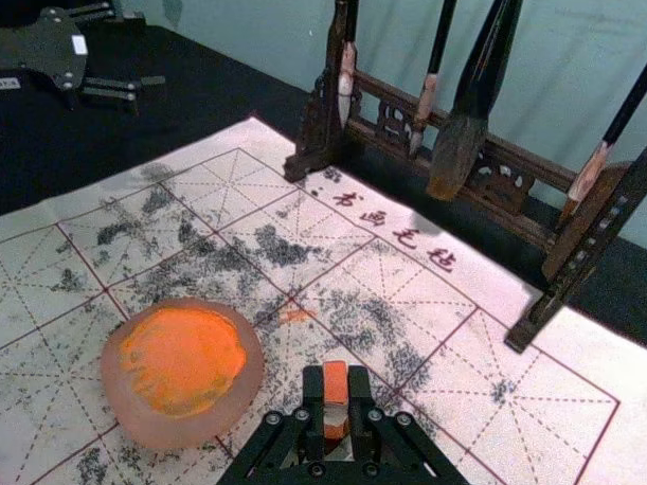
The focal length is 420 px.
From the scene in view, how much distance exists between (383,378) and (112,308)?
7.80 inches

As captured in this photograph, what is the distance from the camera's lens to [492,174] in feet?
0.986

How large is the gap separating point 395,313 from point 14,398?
0.824ft

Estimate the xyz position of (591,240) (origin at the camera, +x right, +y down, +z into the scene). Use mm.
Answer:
(157, -1, 245)

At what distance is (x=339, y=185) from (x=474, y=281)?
160mm

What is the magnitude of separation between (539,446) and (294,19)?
0.523 meters

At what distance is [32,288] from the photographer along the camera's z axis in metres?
0.306

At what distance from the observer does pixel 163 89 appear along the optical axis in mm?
325

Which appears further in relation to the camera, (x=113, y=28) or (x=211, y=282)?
(x=113, y=28)

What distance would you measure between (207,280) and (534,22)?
34.5 centimetres

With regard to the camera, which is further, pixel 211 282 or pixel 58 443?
pixel 211 282

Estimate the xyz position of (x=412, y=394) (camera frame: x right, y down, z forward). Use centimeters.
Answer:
(5.6, 9.5, 26.1)

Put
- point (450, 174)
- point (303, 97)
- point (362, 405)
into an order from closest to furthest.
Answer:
point (362, 405) < point (450, 174) < point (303, 97)

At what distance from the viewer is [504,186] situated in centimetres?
30.0

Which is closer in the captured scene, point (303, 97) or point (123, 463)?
point (123, 463)

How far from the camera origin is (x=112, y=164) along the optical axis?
0.426 metres

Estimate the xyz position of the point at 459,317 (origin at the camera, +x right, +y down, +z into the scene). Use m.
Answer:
(0.098, 0.054, 0.304)

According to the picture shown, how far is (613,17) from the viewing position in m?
0.316

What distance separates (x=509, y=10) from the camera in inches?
8.98

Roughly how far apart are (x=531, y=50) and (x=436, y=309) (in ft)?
0.802

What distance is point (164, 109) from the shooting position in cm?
51.7

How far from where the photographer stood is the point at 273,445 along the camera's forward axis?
130 mm

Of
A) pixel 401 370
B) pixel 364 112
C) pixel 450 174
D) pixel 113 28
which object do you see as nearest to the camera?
pixel 401 370
